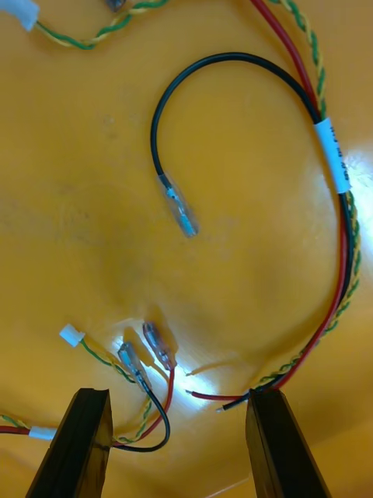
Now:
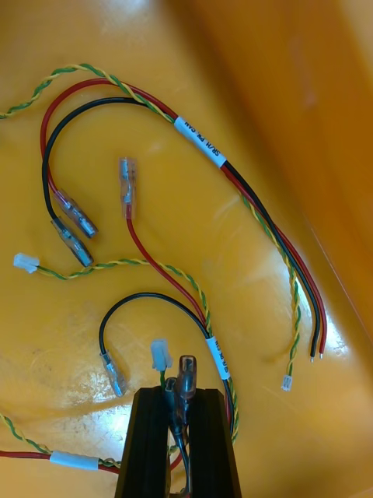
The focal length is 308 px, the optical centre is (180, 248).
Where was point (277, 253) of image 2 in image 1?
out of view
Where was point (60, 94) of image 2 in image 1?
out of view
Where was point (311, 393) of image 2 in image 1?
out of view
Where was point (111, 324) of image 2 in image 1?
[167, 126]
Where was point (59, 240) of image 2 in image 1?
out of view
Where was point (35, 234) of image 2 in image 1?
out of view
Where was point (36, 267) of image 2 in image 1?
[41, 29]
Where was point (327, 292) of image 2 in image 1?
out of view
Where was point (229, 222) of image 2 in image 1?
out of view
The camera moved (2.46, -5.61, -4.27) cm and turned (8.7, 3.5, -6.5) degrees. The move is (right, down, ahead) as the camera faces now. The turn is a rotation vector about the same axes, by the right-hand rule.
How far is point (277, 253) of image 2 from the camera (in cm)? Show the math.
In image 1: out of view, so can't triangulate
Depth ≈ 12.7 cm
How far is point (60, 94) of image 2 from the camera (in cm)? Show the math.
In image 1: out of view, so can't triangulate
Depth ≈ 11.0 cm
